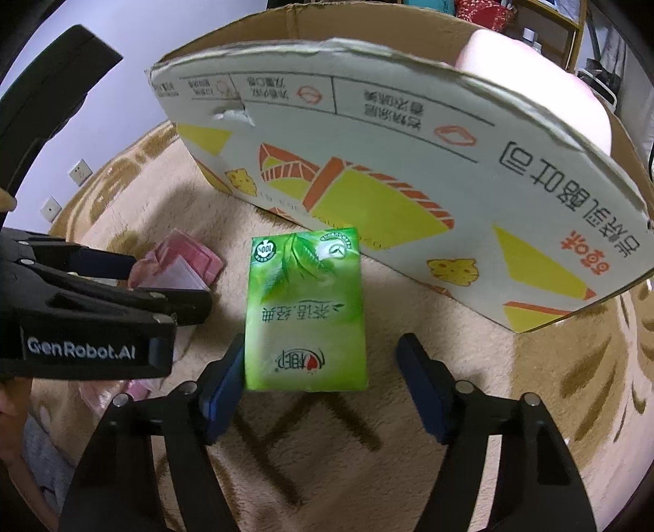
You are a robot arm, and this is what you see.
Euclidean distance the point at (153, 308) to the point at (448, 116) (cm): 10.6
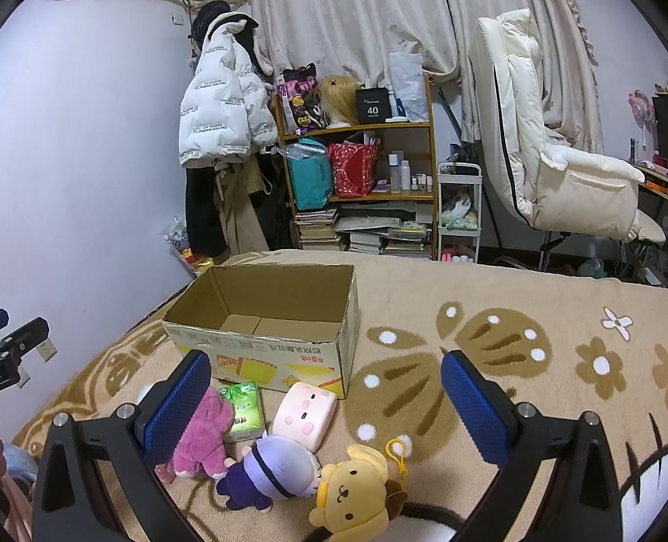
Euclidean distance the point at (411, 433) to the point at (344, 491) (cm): 11.4
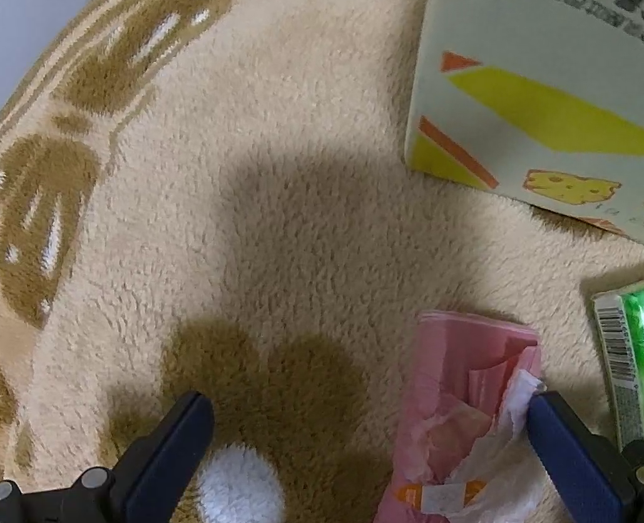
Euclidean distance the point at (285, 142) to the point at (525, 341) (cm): 10.5
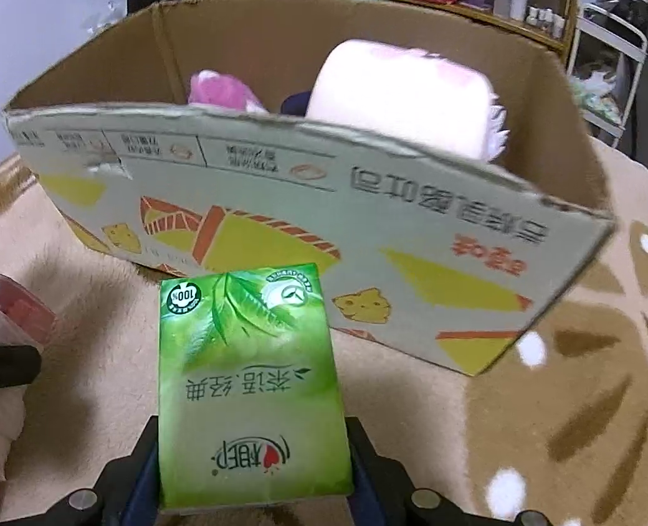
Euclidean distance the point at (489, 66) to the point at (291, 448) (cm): 21.0
